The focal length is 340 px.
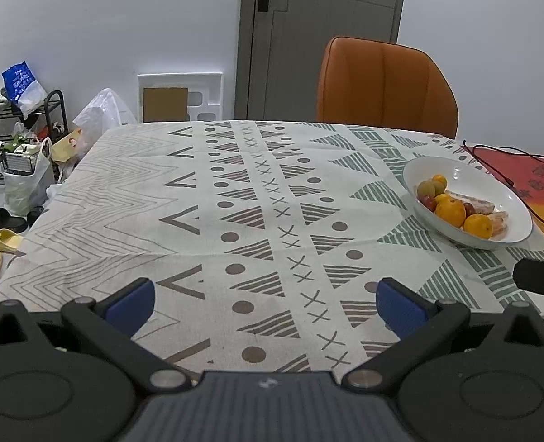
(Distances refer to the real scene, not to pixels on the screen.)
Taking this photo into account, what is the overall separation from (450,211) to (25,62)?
2063 mm

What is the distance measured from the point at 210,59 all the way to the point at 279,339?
5.429ft

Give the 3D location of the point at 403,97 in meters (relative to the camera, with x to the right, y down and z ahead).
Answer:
(0.385, -0.356, 0.884)

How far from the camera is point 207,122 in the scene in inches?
23.18

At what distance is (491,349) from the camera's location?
0.206ft

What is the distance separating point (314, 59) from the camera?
1.65 meters

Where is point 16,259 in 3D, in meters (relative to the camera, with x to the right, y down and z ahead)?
(-0.264, 0.045, 0.275)

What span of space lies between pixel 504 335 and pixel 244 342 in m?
0.21

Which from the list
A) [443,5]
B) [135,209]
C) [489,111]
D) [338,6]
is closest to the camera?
[135,209]

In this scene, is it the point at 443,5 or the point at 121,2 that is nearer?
the point at 443,5

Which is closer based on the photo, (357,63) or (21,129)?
(357,63)

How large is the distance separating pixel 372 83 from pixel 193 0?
1.12 metres

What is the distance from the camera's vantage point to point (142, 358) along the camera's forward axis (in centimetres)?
6.6

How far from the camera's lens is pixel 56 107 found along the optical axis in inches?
60.18

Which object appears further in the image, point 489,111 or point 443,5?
point 443,5

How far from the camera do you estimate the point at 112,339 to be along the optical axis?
0.236 feet

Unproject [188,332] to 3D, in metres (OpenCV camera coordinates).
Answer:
(-0.065, 0.089, 0.251)

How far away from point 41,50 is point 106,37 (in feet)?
1.33

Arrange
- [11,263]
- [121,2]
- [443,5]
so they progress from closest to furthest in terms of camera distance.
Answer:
[11,263] < [443,5] < [121,2]

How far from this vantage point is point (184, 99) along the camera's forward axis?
1.64m

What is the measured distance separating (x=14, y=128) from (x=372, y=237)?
1912mm

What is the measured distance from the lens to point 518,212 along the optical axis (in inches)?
15.36

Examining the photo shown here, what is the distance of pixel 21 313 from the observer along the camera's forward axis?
2.81 inches
